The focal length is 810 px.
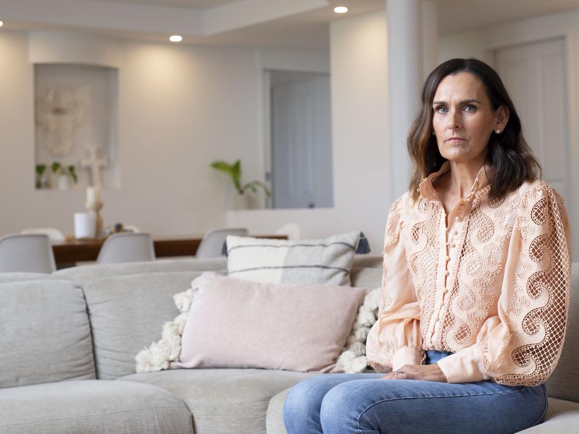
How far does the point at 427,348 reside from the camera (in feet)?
6.09

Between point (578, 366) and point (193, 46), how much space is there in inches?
257

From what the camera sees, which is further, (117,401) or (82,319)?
(82,319)

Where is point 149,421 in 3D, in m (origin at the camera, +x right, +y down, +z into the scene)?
(-0.38, 0.56, 2.23)

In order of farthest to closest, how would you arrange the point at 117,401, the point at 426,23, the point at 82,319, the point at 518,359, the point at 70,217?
the point at 70,217 → the point at 426,23 → the point at 82,319 → the point at 117,401 → the point at 518,359

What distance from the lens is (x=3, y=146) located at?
7292 millimetres

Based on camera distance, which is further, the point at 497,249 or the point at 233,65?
the point at 233,65

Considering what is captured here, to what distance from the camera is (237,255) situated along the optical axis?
2962 millimetres

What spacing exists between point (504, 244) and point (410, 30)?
4.07 m

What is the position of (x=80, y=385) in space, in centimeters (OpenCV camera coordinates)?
(-62, 50, 244)

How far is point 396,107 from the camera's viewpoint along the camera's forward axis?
567 centimetres

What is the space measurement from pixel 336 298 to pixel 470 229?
0.90 metres

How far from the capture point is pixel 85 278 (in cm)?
287

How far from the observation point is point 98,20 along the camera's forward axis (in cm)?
715

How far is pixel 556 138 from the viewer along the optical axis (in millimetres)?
6729

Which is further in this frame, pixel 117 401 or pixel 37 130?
pixel 37 130

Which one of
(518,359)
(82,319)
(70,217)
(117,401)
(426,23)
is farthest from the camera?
(70,217)

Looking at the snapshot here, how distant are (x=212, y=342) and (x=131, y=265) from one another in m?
0.56

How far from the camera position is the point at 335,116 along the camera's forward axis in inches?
277

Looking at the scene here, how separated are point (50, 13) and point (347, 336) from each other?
526 cm

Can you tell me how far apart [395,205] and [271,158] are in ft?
22.8

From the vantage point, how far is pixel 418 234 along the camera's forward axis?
76.5 inches

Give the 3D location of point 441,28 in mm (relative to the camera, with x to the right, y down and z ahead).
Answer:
(1318, -1643, 7018)
